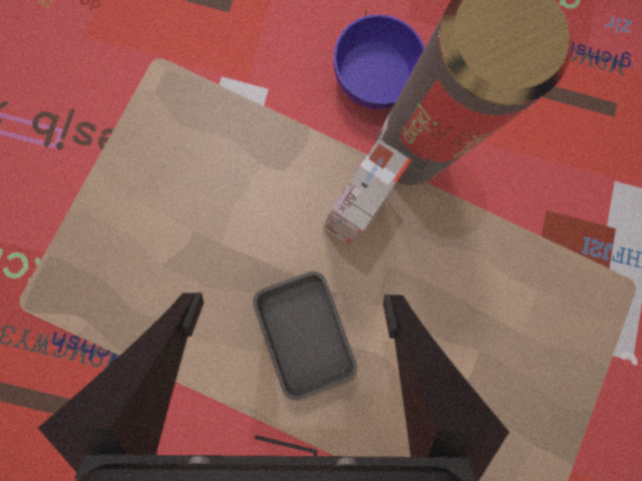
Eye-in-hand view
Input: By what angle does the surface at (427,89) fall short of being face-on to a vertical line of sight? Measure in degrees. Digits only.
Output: 90
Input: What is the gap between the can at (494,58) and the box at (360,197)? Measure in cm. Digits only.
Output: 1.1
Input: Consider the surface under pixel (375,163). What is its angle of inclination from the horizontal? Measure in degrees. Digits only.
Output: 0
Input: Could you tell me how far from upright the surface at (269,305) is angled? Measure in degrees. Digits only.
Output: 90
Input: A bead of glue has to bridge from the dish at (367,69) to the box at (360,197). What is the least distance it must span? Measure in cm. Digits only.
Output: 4.7
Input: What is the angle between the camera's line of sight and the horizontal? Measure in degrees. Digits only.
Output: 84
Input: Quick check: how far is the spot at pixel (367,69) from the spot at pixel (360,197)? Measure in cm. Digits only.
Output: 13.6
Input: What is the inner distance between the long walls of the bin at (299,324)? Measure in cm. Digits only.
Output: 4.6
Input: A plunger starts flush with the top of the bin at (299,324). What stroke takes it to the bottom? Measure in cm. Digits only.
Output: 1.4
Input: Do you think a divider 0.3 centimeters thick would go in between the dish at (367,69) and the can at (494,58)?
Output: Yes
